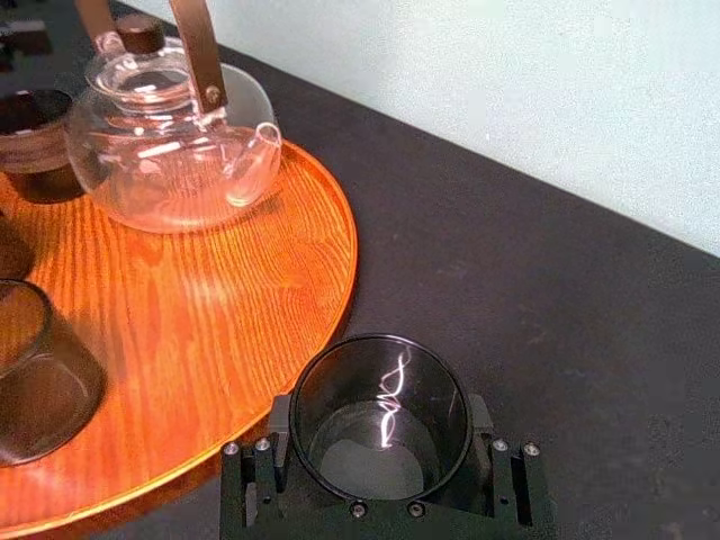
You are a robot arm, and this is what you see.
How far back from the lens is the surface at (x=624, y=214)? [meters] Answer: Around 0.339 m.
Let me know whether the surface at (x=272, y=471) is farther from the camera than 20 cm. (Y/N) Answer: N.
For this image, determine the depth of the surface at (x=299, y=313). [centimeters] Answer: Around 26.5 cm.
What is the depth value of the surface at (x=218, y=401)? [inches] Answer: Around 8.9 in.
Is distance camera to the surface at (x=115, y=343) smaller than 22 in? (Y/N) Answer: Y.
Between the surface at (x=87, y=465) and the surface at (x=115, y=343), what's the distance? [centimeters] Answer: Around 6.9 cm.
